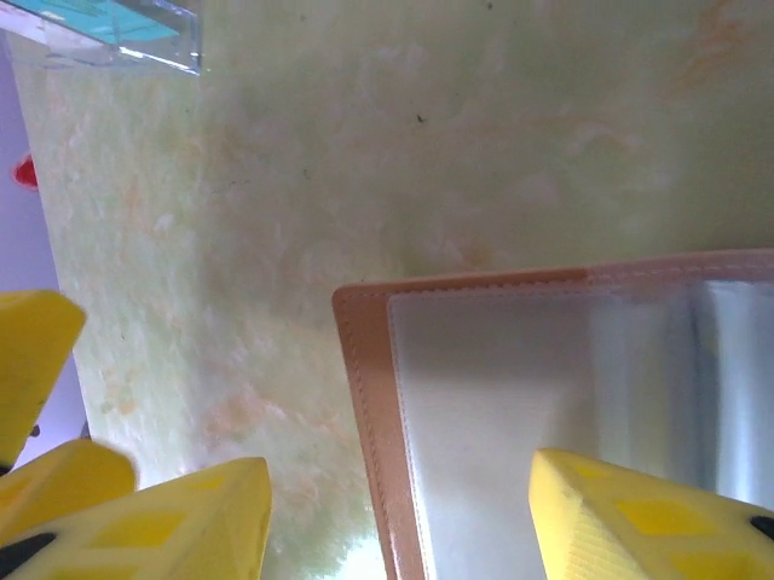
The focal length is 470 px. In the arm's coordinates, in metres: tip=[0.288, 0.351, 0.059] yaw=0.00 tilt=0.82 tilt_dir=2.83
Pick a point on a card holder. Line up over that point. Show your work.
Card holder: pixel (633, 365)
Going straight down, the gripper lands at: (489, 420)
Gap right in the image ≈ 0.029 m
Gap up in the image ≈ 0.019 m
Image right, in the arm's axes = (cos(yaw), sin(yaw)) = (cos(0.00), sin(0.00)) = (1.000, 0.000)
Image up, in the arm's axes = (-sin(yaw), cos(yaw)) = (0.000, 1.000)
Move = gap right × image right + gap up × image up = 0.029 × (1.000, 0.000) + 0.019 × (0.000, 1.000) = (0.029, 0.019) m
Target = tip + move = (0.288, 0.351) + (0.029, 0.019) = (0.317, 0.370) m
Distance to move = √(0.029² + 0.019²) = 0.035 m
Lined up to begin with (within 0.02 m)? 0.035 ≥ 0.02, so no
